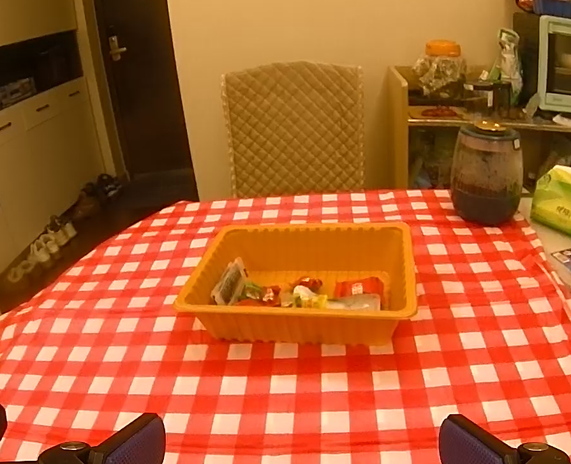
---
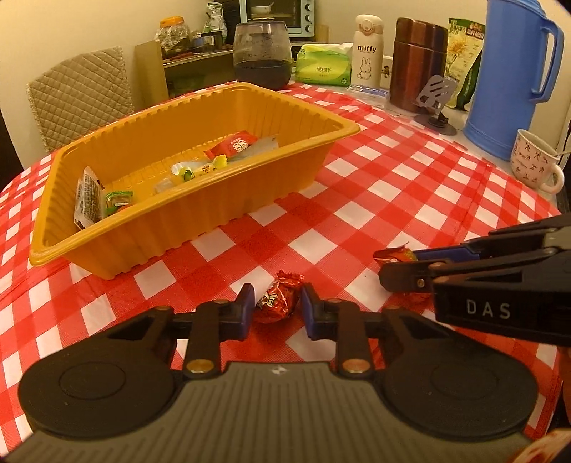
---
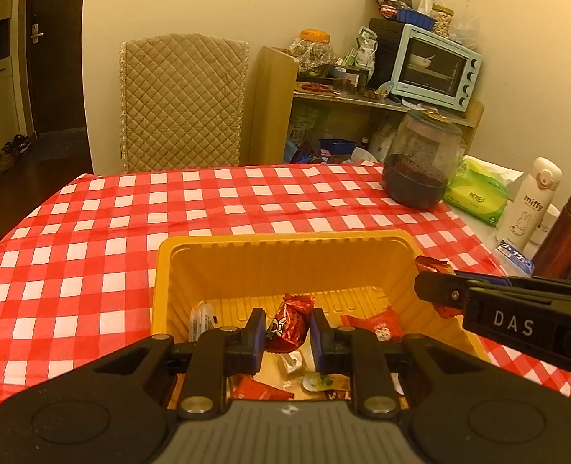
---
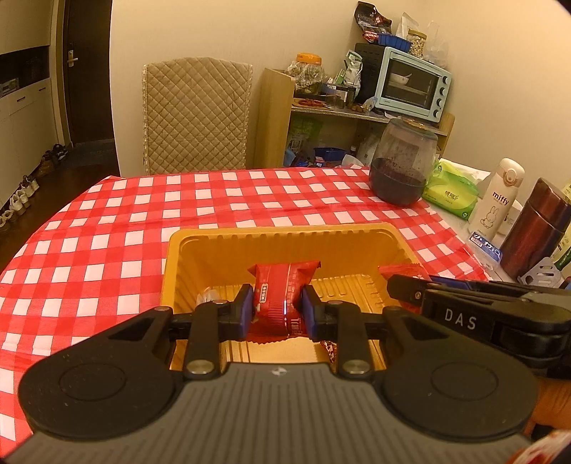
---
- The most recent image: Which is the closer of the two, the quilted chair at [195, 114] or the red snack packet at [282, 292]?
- the red snack packet
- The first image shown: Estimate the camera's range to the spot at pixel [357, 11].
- 4.9 ft
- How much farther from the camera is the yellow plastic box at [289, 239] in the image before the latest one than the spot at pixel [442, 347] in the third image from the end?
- 0.8 ft
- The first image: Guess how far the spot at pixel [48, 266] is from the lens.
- 8.1 ft
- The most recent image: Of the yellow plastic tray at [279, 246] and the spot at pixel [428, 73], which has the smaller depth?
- the yellow plastic tray at [279, 246]
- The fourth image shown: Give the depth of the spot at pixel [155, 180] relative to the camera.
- 1.5 ft
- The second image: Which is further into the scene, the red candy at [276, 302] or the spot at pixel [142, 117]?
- the spot at pixel [142, 117]
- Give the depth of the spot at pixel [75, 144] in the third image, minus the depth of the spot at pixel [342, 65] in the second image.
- 5.3 ft
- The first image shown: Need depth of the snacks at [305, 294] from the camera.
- 1.9 ft
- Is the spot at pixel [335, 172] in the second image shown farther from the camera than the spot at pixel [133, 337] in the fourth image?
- yes
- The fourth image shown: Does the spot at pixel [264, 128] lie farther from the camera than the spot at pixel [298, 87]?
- yes
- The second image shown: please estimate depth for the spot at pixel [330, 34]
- 3.7 ft
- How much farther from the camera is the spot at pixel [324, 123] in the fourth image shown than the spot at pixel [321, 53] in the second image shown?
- 2.6 ft
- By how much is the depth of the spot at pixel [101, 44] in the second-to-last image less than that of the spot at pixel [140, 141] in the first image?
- 8.6 ft
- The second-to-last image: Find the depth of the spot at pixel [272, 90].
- 3.4 ft
